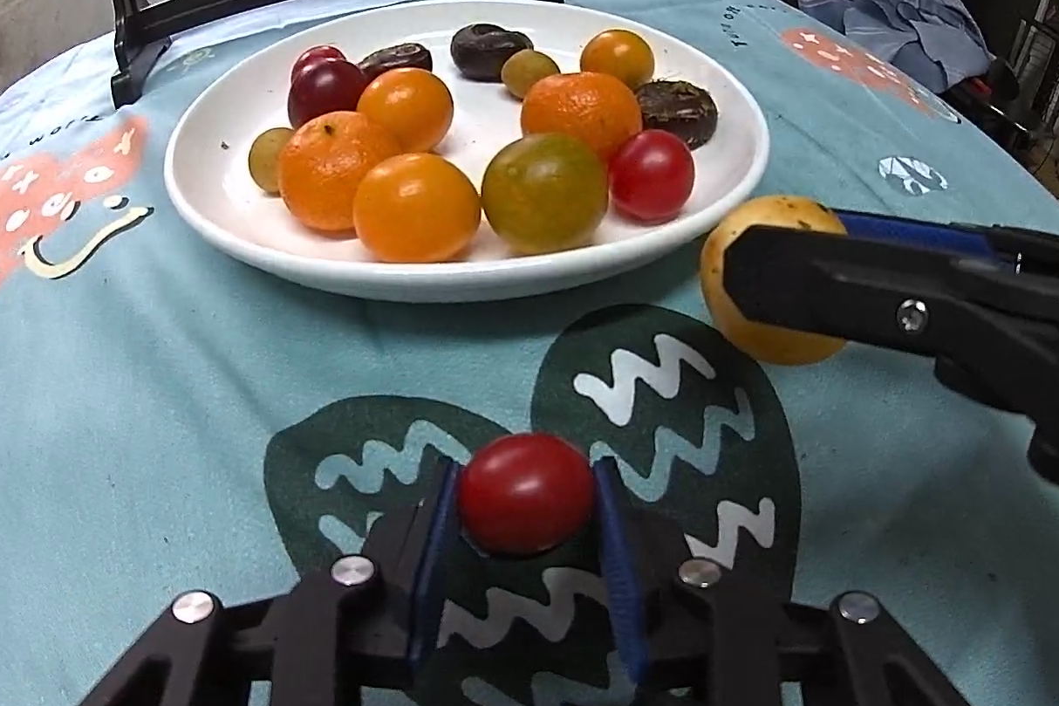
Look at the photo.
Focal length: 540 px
Prompt: If the robot finishes with the dark red fruit at 331,85 and moves on to the small red tomato at 525,495, is its sideways motion in the image to the left or right?
Response: right

Prompt: From this camera angle, which side of the small red tomato at 525,495 should you avoid searching to find the dark red fruit at 331,85: right or left?
Response: right

Prompt: If both were the same real size, which would look bigger in the photo: the small red tomato at 525,495 or the dark red fruit at 331,85?
Response: the small red tomato

Prompt: If the lens is focused on the small red tomato at 525,495, should I tell the photographer to turn the focus nearer or farther to sharpen the dark red fruit at 331,85?
Response: farther

